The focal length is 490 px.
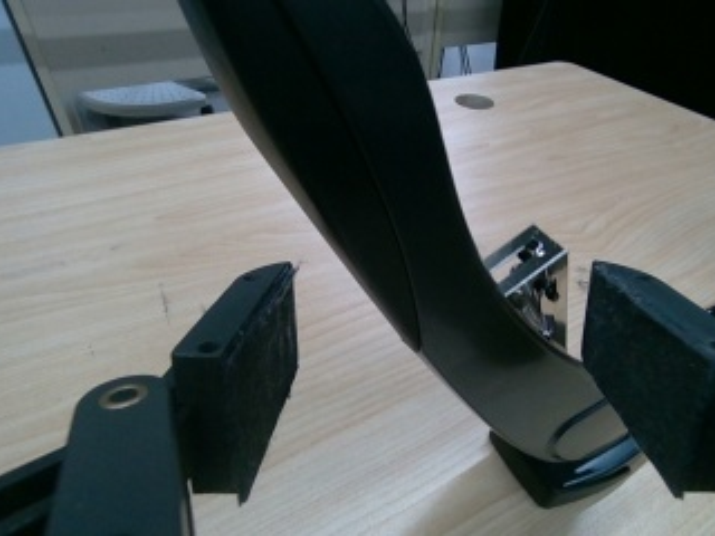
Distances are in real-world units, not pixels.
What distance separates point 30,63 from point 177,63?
353 mm

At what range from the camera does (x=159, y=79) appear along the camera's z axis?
4.649 feet

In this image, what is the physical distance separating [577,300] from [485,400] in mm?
221

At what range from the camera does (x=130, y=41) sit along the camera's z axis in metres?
1.319

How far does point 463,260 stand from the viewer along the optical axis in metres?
0.094

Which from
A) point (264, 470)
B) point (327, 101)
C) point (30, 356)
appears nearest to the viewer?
point (327, 101)

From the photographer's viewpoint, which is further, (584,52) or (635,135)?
(584,52)

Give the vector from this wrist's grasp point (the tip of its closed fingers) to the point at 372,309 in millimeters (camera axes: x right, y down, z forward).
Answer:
(-8, 19, 200)

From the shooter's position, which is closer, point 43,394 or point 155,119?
point 43,394

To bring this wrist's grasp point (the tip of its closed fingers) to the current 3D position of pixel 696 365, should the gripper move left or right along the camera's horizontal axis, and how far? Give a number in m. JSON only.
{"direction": "right", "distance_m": 0.031}

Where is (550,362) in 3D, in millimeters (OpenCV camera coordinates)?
(52, 25, 126)

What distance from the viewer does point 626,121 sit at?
558mm

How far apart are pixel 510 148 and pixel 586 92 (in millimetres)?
231

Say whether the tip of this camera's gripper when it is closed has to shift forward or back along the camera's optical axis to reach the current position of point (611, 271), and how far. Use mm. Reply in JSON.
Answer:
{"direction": "back", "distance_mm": 19}

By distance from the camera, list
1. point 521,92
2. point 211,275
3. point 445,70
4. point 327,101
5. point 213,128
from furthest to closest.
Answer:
point 445,70, point 521,92, point 213,128, point 211,275, point 327,101

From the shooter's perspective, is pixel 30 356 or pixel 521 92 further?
pixel 521 92

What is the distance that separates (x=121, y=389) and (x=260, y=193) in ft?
1.177

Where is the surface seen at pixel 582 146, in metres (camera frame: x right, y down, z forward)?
(0.241, -0.131, 0.502)

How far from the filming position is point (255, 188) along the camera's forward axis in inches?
16.65

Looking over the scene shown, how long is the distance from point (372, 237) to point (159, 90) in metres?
2.046

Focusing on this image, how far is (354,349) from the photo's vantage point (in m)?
0.286

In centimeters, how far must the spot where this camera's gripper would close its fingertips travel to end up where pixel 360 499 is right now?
14.5

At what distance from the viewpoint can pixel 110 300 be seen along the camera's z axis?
31.7 centimetres

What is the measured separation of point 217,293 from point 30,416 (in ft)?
0.380

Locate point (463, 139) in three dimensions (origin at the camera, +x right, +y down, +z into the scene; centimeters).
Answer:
(11.4, -13.7, 50.8)

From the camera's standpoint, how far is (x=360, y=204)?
0.082 metres

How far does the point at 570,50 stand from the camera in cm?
135.9
